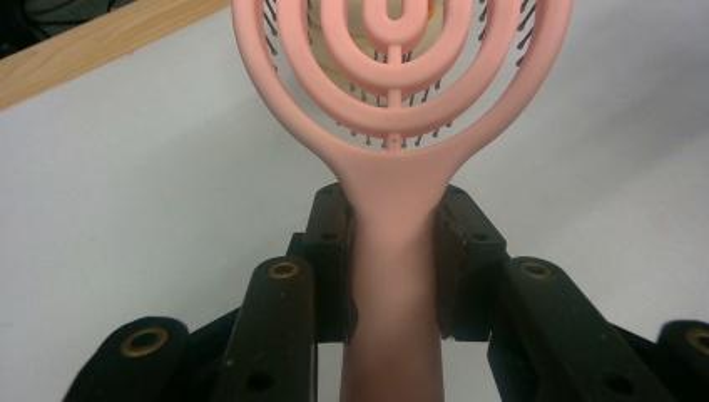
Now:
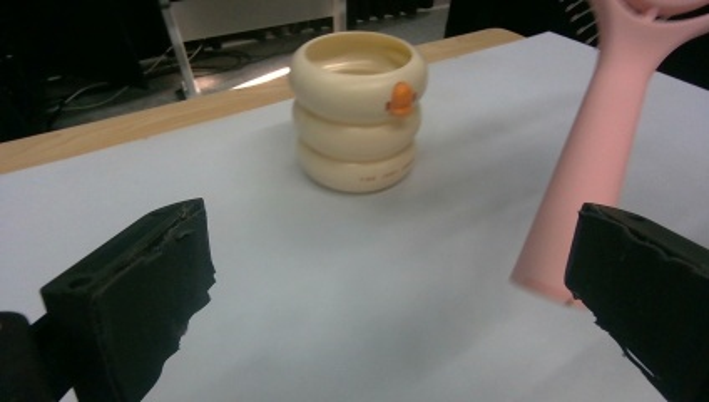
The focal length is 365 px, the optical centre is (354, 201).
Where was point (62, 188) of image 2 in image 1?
[62, 125]
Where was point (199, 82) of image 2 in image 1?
out of view
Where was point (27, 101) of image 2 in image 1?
out of view
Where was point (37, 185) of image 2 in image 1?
[36, 122]
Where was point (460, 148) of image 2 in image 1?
hidden
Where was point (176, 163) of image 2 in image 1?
[170, 82]
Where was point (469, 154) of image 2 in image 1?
hidden
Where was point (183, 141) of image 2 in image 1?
[171, 53]
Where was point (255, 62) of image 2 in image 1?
out of view
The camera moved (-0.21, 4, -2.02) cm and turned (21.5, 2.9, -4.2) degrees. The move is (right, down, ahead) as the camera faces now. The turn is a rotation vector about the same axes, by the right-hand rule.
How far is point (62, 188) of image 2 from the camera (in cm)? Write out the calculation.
In image 1: (62, 125)
Lens distortion: small
Corrected for the turn = (62, 125) rotated by (-21.5, -2.9, 4.2) degrees = (38, 241)
Shift in y = 241 - 188 = 53 px
Pixels from centre = 241 - 201 = 40 px
Depth = (focal length × move down - pixels from centre × move ahead) / shift = (365 × 4 - 40 × (-2.02)) / 53 = (1460 - (-80.8)) / 53 = 1540.8 / 53 = 29.1 cm
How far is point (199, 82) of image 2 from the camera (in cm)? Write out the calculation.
In image 1: out of view, so can't triangulate
Depth by eye ≈ 171.0 cm
